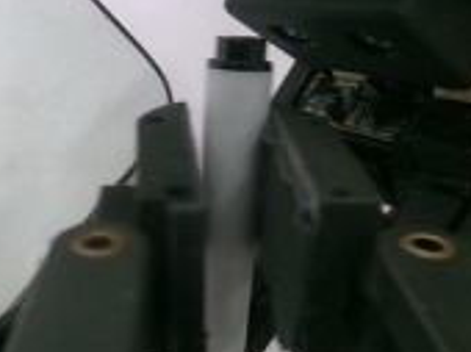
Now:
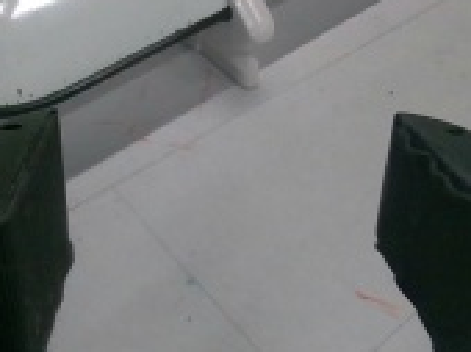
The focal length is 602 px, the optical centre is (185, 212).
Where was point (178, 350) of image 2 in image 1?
out of view
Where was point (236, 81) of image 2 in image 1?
out of view
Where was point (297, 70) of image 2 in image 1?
out of view
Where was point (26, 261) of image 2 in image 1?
on the gripper
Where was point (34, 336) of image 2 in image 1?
on the gripper
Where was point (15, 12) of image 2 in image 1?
out of view
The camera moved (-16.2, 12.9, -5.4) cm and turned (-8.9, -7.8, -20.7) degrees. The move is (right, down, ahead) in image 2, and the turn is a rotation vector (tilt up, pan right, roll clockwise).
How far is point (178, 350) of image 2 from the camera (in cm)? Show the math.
Same point in image 1: out of view, so can't triangulate
Depth ≈ 16.5 cm
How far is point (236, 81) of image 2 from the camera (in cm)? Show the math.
Same point in image 1: out of view, so can't triangulate
Depth ≈ 22.9 cm
